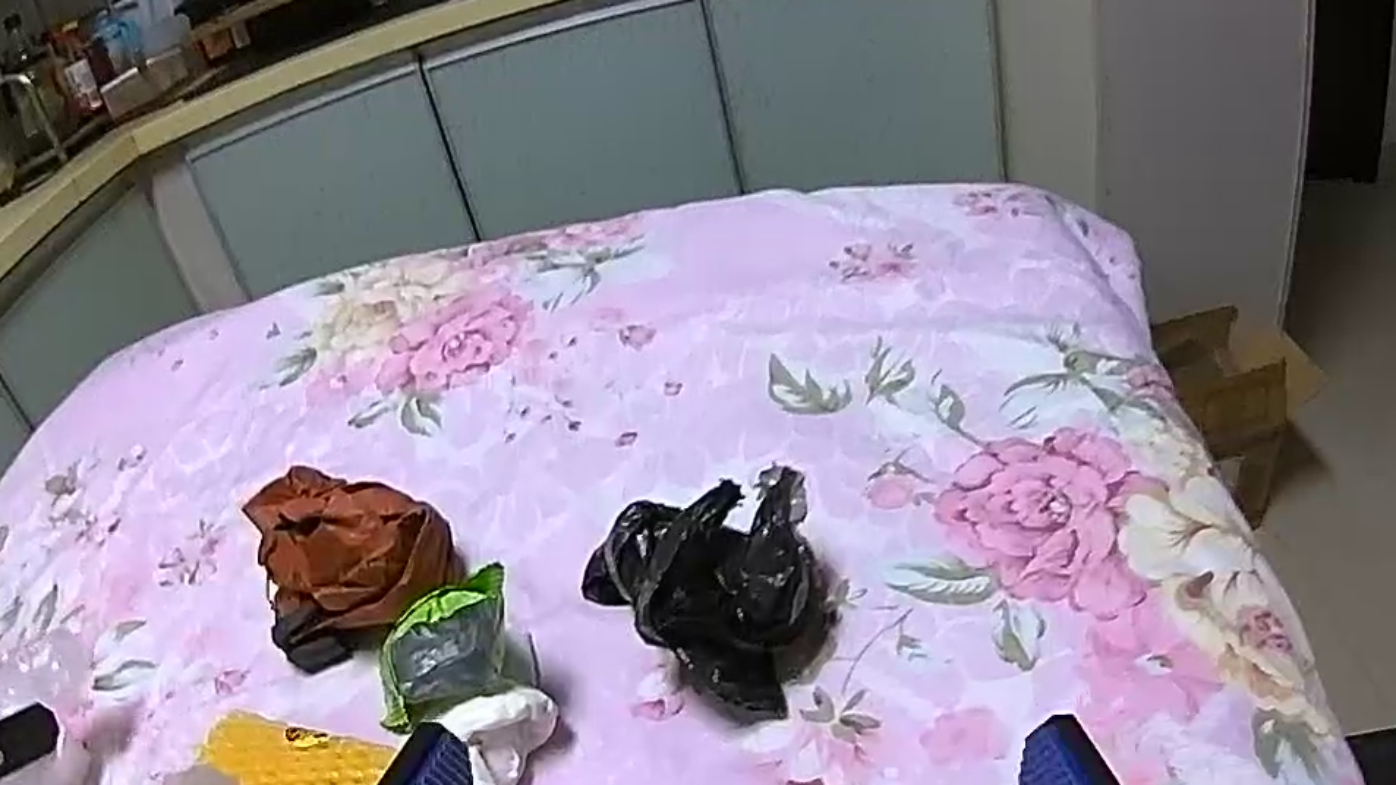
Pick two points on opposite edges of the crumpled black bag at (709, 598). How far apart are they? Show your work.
Actual size ≈ 6.2 cm
Opposite edges: (686, 507), (741, 722)
Size in the image = √((741 − 686)² + (722 − 507)²) = 222 px
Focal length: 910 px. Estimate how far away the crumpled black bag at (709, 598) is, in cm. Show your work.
Depth = focal length × actual size ÷ size in the image = 910 × 6.2 ÷ 222 = 25.4 cm
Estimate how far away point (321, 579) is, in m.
0.268
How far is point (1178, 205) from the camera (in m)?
0.961
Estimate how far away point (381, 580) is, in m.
0.270
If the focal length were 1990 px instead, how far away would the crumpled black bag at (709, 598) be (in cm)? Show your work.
Depth = focal length × actual size ÷ size in the image = 1990 × 6.2 ÷ 222 = 55.6 cm
